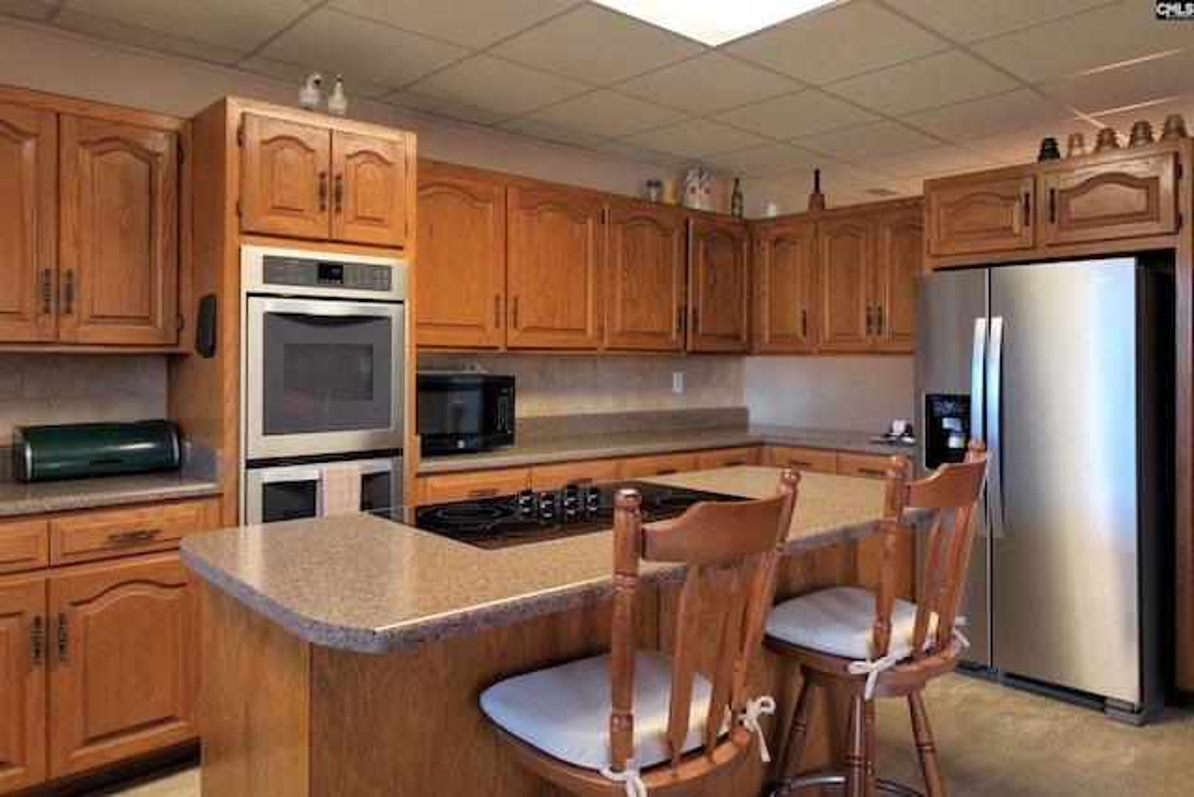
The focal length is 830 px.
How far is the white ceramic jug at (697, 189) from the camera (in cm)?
465.6
